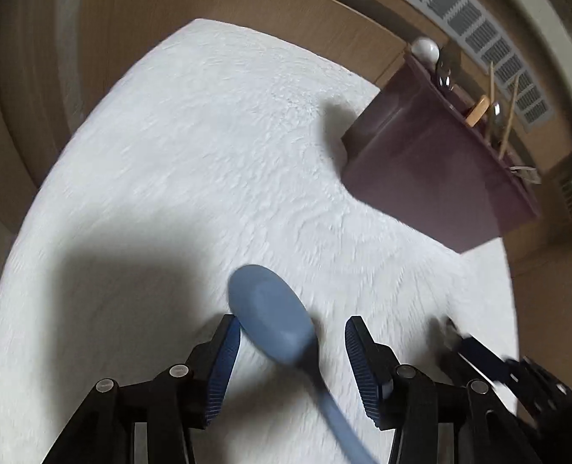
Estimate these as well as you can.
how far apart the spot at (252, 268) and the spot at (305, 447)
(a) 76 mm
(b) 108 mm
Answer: (b) 108 mm
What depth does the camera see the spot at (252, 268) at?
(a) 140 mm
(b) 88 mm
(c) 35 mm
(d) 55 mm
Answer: (a) 140 mm
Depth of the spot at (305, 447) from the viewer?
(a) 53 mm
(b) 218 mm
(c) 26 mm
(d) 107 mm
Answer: (d) 107 mm
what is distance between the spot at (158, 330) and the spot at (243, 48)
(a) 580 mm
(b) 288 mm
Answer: (b) 288 mm
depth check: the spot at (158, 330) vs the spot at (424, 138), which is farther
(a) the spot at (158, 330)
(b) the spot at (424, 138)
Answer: (b) the spot at (424, 138)
